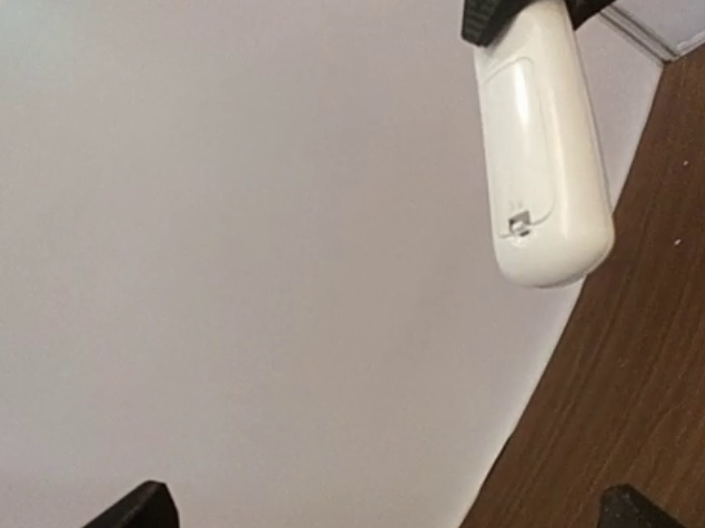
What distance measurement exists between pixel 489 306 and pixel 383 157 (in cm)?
23.3

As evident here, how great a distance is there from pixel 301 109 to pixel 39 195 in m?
0.37

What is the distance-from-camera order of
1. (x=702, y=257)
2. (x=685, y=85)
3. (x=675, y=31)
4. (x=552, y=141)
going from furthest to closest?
1. (x=675, y=31)
2. (x=685, y=85)
3. (x=702, y=257)
4. (x=552, y=141)

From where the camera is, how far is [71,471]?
1.915 ft

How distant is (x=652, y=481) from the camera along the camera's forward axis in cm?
33.8

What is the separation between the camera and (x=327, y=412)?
2.036 feet

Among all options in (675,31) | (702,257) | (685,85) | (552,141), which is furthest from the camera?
(675,31)

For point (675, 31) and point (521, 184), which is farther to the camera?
point (675, 31)

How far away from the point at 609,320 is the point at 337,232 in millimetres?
337

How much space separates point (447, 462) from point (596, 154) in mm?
564

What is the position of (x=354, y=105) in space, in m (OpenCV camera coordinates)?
(0.001, -0.204, 0.644)

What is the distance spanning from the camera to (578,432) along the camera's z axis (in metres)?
0.47

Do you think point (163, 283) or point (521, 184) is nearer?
point (521, 184)

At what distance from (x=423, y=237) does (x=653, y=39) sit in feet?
1.65

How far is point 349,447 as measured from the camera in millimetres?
620

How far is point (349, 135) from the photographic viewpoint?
2.105ft

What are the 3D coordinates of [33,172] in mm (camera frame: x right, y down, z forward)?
(-431, -119, 598)

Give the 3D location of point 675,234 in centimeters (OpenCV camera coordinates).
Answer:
(33.8, -3.0, 46.9)

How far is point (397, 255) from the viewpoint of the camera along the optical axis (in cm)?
63.8

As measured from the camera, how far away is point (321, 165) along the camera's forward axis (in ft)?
2.09

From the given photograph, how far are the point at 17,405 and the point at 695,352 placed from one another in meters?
0.78

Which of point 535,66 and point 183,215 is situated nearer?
point 535,66

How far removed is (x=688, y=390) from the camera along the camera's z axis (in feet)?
1.15
